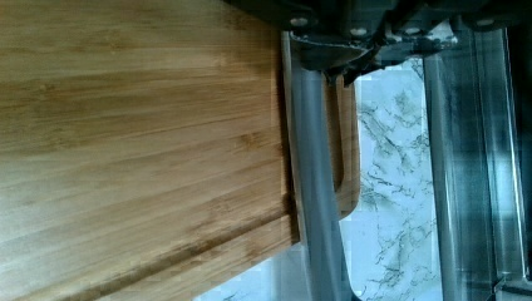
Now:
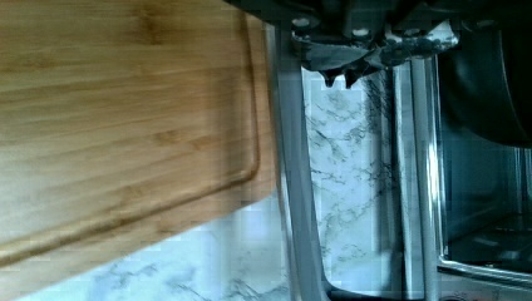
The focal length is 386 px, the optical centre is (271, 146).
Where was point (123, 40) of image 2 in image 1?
[206, 22]
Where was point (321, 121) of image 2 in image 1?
[389, 126]
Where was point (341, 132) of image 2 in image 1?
[409, 139]
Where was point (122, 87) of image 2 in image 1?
[206, 77]
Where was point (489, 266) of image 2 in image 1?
out of view
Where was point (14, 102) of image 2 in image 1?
[87, 90]
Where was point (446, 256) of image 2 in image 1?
[527, 277]
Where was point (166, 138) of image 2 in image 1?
[252, 141]
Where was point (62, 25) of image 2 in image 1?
out of view
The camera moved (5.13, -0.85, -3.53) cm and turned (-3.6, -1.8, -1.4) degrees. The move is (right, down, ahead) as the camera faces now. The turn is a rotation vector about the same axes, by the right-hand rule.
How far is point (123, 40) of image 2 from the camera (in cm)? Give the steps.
In image 1: (206, 22)
Lens distortion: small
Without the rotation = (206, 22) rotated by (3.6, 1.8, 1.4) degrees = (220, -6)
Disparity in x = 220 - 123 = 97 px
Pixels from centre = 220 - 271 = -51 px
Depth = (focal length * move right - pixels from centre * move ahead) / disparity = (386 * 5.13 - (-51) * (-3.53)) / 97 = (1980.18 - 180.03) / 97 = 1800.15 / 97 = 18.6 cm
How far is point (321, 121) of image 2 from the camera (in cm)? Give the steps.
In image 1: (389, 126)
Lens distortion: small
Without the rotation = (389, 126) rotated by (3.6, 1.8, 1.4) degrees = (404, 104)
Disparity in x = 404 - 321 = 83 px
Pixels from centre = 404 - 271 = 133 px
Depth = (focal length * move right - pixels from centre * move ahead) / disparity = (386 * 5.13 - 133 * (-3.53)) / 83 = (1980.18 - (-469.49)) / 83 = 2449.67 / 83 = 29.5 cm
